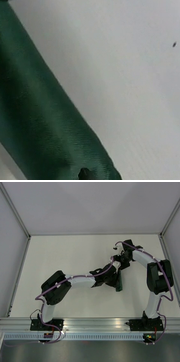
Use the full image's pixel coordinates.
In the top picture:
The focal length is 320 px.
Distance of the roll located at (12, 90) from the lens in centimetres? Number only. 14.5
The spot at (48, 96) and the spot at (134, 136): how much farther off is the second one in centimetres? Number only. 6.2
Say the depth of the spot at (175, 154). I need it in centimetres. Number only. 23.1
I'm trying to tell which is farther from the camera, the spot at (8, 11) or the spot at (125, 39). spot at (125, 39)
